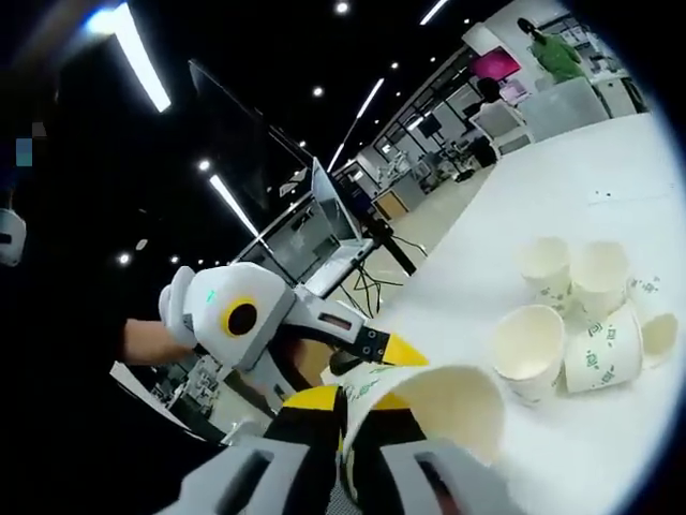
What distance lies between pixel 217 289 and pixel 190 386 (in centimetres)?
497.3

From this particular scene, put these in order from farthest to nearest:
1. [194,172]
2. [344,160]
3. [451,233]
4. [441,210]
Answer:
[344,160], [441,210], [194,172], [451,233]

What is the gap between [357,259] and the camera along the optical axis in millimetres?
519

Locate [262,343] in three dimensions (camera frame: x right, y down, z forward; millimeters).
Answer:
(-63, 52, 158)

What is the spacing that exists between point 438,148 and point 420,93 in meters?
1.498

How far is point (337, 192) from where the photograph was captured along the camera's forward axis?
0.502 metres

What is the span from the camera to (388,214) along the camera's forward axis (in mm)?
4967

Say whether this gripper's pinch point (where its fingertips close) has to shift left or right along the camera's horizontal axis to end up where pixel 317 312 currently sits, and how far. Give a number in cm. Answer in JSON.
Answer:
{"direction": "left", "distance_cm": 3.2}

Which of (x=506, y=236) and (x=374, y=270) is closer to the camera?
(x=506, y=236)

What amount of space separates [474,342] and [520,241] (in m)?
0.237

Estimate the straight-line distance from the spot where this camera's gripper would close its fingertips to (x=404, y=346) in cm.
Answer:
4.1

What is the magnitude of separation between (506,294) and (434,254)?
0.321 meters

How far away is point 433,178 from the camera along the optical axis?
458.2 cm

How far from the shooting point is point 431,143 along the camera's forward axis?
171.44 inches

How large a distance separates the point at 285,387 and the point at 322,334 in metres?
0.052

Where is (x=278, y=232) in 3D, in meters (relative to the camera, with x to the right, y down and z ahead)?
(-1.551, -1.029, 5.040)

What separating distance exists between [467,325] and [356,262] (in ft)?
0.944

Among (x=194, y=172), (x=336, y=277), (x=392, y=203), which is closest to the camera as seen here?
(x=336, y=277)

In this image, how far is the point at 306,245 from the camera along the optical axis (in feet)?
17.054

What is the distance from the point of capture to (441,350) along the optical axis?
31.9 cm

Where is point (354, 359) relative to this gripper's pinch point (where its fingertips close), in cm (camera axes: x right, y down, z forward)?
(1.0, 12.3, 32.8)

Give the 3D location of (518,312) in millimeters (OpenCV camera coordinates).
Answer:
(164, 34, 164)

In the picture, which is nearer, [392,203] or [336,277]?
[336,277]

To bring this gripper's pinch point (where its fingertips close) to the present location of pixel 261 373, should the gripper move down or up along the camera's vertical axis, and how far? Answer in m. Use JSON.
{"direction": "down", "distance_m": 0.023}

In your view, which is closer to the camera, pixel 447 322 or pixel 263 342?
pixel 263 342

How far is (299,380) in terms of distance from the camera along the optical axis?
0.171 metres

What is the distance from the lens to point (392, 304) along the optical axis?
0.565 meters
